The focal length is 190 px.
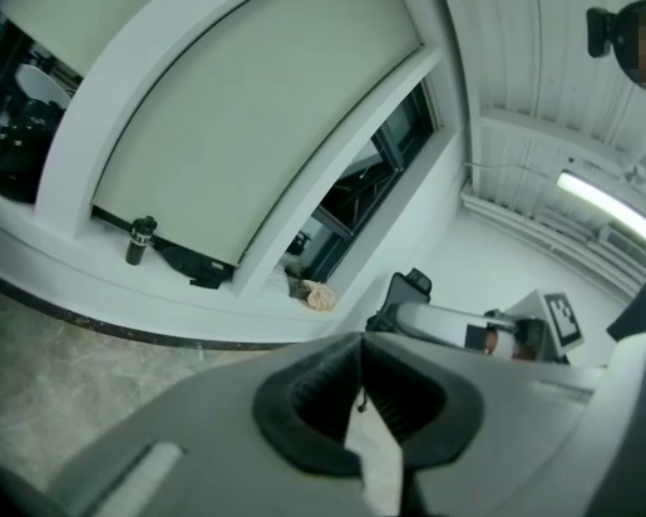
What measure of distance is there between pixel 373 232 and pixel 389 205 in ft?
0.91

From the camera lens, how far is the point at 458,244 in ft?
7.31

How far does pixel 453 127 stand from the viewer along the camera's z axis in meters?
1.25

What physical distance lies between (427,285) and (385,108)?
1.51 meters

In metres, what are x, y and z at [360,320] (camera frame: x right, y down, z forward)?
(0.413, 0.711, 2.076)

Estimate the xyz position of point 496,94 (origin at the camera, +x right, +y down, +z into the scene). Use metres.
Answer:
(1.393, -1.357, 0.820)

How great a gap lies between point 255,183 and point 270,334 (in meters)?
0.95

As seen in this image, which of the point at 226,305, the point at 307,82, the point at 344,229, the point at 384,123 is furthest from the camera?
the point at 344,229

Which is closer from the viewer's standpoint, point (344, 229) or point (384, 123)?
point (384, 123)

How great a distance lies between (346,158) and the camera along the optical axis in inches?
33.57

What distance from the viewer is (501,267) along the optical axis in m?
1.81

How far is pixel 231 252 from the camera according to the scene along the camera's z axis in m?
0.94

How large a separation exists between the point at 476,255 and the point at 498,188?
96.3 centimetres

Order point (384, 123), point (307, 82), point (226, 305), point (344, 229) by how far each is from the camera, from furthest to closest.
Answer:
1. point (344, 229)
2. point (384, 123)
3. point (226, 305)
4. point (307, 82)

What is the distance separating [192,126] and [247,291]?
773 mm

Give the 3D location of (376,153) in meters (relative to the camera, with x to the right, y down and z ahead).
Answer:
(0.487, -0.984, 1.559)

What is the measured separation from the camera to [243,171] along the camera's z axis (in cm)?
76.5

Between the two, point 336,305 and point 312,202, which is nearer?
point 312,202

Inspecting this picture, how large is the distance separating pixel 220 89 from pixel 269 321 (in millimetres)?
1209

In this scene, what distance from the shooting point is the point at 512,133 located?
2.951 ft

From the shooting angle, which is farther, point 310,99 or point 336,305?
point 336,305

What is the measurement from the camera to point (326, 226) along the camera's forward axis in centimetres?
142.8

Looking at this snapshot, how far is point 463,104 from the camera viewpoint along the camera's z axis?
108.5 centimetres
